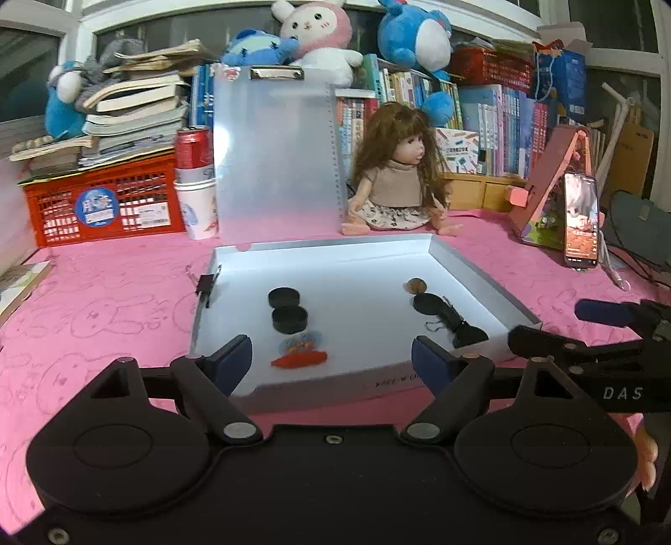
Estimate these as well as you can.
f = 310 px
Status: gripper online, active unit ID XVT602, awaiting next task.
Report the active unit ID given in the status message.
The active unit ID is XVT602.
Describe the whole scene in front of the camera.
A shallow white box holding a few small dark objects and an orange-red item sits on a table with a pink cover. Behind it are a long-haired doll, a translucent clipboard, a basket stacked with papers, and rows of books topped with plush toys. Black gripper parts fill the bottom of the view, and a lit phone stands on the right.
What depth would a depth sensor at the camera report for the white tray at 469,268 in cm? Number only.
35.7
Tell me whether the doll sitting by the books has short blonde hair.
No, it doesn't.
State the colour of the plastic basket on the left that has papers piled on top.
The basket is orange-red.
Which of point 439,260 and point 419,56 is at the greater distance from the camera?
point 419,56
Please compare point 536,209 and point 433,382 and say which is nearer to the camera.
point 433,382
